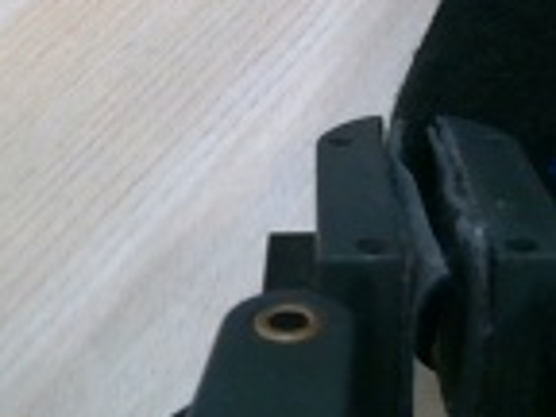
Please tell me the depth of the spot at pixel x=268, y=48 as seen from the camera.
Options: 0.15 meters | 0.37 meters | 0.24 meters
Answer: 0.15 meters
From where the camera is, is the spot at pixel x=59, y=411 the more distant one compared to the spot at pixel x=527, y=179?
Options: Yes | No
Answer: Yes
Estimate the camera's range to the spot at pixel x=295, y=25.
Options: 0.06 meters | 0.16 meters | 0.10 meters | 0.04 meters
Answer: 0.16 meters
